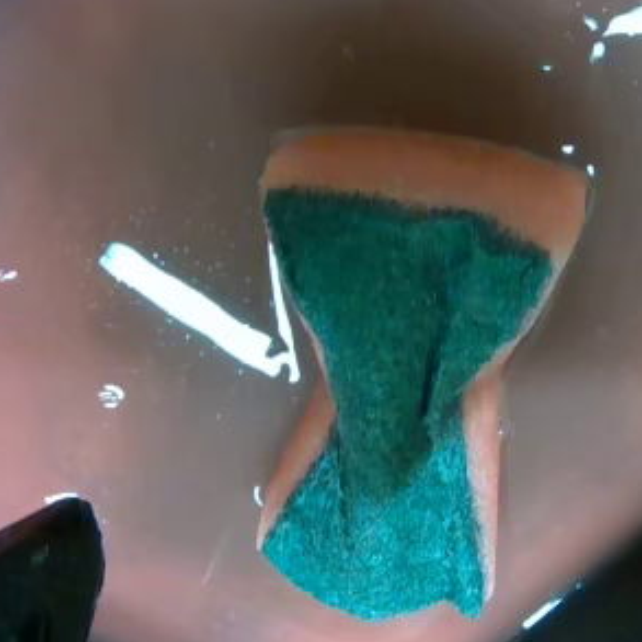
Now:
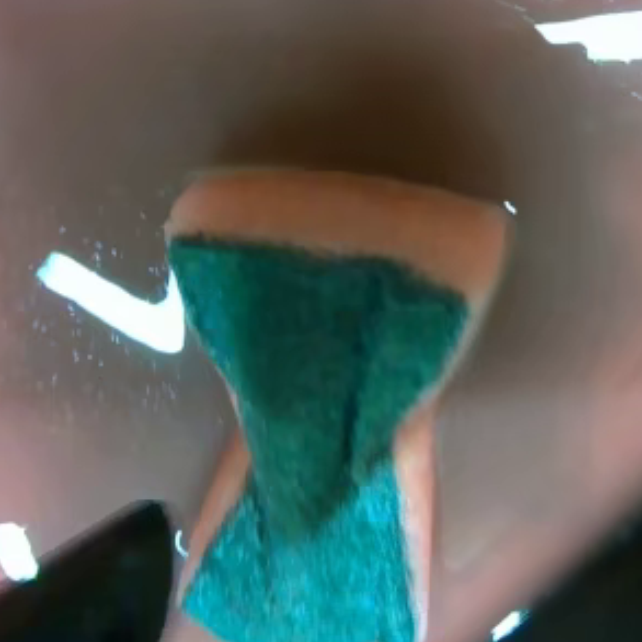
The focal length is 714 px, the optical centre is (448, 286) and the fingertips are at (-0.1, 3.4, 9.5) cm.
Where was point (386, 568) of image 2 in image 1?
[457, 522]
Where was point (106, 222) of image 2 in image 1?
[183, 198]
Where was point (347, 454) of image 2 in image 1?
[425, 406]
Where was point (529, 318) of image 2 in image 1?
[600, 288]
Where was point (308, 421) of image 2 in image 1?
[394, 370]
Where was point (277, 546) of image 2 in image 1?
[357, 495]
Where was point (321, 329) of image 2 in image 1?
[409, 279]
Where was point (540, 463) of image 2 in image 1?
[604, 432]
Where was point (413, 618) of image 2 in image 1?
[481, 573]
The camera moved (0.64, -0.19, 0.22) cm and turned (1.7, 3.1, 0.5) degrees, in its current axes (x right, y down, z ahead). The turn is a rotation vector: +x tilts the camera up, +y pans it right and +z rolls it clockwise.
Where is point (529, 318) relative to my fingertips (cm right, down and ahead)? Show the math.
In image 1: (600, 288)
Lens distortion: small
Without the rotation = (600, 288) rotated by (-1.7, -3.1, -0.5) degrees = (560, 308)
Disparity in x = 560 − 529 = 31 px
Pixels from centre = 560 − 448 = 112 px
Depth = (focal length × move right − pixels from centre × move ahead) / disparity = (714 × 0.64 − 112 × 0.22) / 31 = (456.96 − 24.64) / 31 = 432.32 / 31 = 13.9 cm
Right of the camera = (x − centre x) × depth / focal length = (529 − 448) × 13.9 / 714 = 1.6 cm
Down from the camera = (y − centre y) × depth / focal length = (318 − 286) × 13.9 / 714 = 0.6 cm
From the fingertips = (right, down, depth) − fingertips = (1.6, 0.6, 13.9) − (-0.1, 3.4, 9.5) = (1.7, -2.8, 4.4) cm
Between the fingers? no
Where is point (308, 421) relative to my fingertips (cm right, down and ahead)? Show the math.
In image 1: (394, 370)
Lens distortion: small
Without the rotation = (394, 370) rotated by (-1.7, -3.1, -0.5) degrees = (355, 393)
Disparity in x = 355 − 308 = 47 px
Pixels from centre = 355 − 448 = -93 px
Depth = (focal length × move right − pixels from centre × move ahead) / disparity = (714 × 0.64 − (-93) × 0.22) / 47 = (456.96 − (-20.46)) / 47 = 477.42 / 47 = 10.2 cm
Right of the camera = (x − centre x) × depth / focal length = (308 − 448) × 10.2 / 714 = -2.0 cm
Down from the camera = (y − centre y) × depth / focal length = (421 − 286) × 10.2 / 714 = 1.9 cm
From the fingertips = (right, down, depth) − fingertips = (-2.0, 1.9, 10.2) − (-0.1, 3.4, 9.5) = (-1.9, -1.5, 0.7) cm
Between the fingers? maybe
